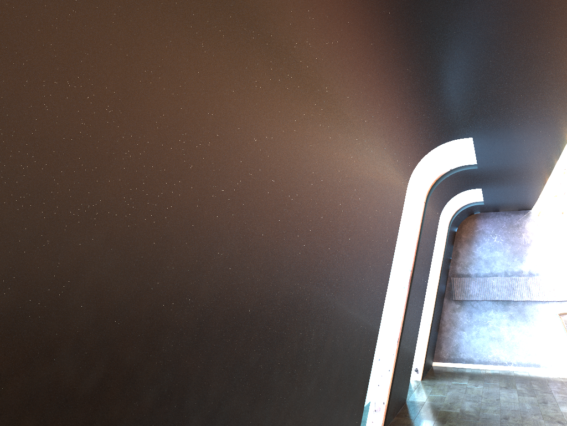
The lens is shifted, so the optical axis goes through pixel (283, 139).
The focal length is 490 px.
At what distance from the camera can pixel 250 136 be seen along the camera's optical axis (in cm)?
188

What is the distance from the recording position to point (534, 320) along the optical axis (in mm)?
9492

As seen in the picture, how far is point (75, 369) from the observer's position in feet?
4.09

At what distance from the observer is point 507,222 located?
10.1 m

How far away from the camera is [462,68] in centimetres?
319

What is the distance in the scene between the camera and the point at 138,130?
52.2 inches

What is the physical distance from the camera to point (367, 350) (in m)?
4.28

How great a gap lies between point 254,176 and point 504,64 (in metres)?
2.04

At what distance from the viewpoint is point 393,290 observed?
595 centimetres

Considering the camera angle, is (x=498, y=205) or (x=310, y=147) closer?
(x=310, y=147)

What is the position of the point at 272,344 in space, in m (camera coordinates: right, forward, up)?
(-0.06, 2.36, -0.99)

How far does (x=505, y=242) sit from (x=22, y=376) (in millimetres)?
10444

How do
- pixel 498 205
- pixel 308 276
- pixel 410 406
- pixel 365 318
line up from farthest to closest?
pixel 498 205 > pixel 410 406 > pixel 365 318 > pixel 308 276

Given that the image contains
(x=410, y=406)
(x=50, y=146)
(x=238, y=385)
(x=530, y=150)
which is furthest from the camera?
(x=410, y=406)

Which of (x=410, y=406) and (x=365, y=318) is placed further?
(x=410, y=406)

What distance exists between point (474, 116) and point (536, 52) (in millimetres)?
1192

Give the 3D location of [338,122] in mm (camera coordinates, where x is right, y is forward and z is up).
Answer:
(313, 2757, 100)

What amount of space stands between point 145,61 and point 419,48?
1.99 m

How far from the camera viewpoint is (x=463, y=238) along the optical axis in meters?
10.4

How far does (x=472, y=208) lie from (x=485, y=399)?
339 cm

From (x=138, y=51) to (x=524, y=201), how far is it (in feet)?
29.0

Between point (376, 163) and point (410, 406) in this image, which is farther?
point (410, 406)

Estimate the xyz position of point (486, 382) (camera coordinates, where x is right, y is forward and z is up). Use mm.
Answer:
(3490, 8350, -4161)
